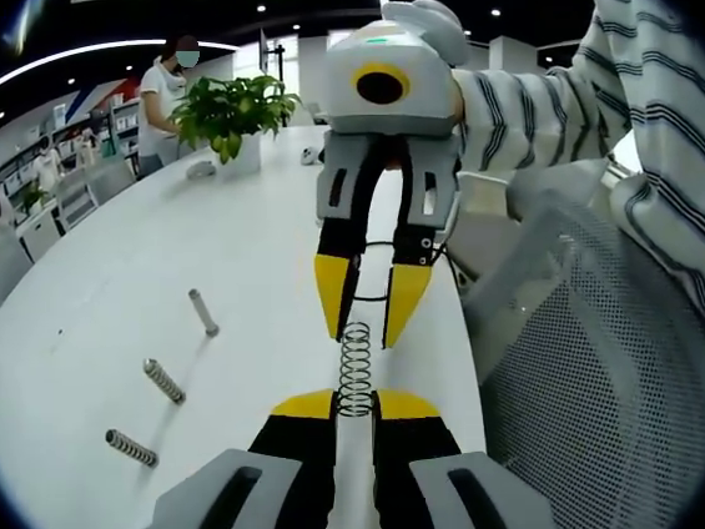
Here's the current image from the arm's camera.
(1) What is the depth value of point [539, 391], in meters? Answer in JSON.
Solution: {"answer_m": 0.171}
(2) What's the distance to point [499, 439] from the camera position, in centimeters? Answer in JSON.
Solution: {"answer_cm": 17.6}
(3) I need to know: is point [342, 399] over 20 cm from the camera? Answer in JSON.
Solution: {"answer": false}
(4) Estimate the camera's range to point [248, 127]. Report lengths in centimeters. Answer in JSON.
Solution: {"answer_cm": 62.8}
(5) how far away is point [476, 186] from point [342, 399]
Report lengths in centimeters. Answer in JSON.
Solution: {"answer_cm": 124.0}
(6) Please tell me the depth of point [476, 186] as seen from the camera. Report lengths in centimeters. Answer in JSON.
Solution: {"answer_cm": 111.4}
